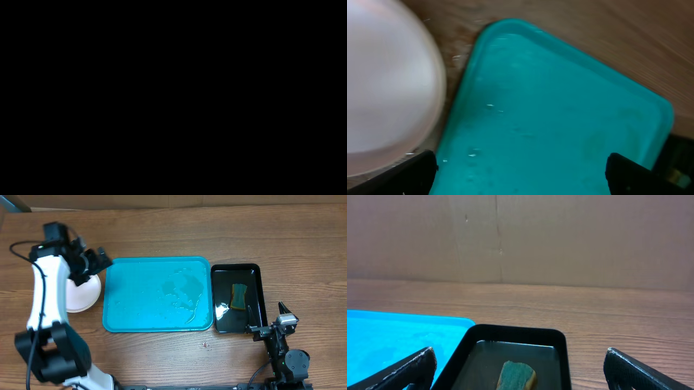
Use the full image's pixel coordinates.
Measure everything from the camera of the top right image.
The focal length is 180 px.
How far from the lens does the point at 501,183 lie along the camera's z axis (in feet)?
0.87

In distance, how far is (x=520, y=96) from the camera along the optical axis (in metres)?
0.25

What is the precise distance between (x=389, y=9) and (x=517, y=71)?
0.15m

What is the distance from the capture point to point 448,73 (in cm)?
21.6

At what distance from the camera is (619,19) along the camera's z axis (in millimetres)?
285

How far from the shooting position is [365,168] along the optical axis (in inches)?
7.26

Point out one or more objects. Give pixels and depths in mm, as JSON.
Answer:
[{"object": "plates", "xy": [520, 175], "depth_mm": 276}]

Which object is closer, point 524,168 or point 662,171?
point 524,168

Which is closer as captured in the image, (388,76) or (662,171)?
(388,76)

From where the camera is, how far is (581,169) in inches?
12.50

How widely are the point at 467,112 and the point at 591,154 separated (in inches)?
9.22

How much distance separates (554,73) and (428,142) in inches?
7.67

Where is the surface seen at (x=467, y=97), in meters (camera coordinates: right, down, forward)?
(-0.070, 0.000, 0.226)

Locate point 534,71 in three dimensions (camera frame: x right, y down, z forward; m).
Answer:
(0.019, -0.037, 0.251)

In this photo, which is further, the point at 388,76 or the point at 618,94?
the point at 618,94

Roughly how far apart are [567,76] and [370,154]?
0.27 metres

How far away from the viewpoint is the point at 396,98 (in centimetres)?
19.8

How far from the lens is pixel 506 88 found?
0.24 metres
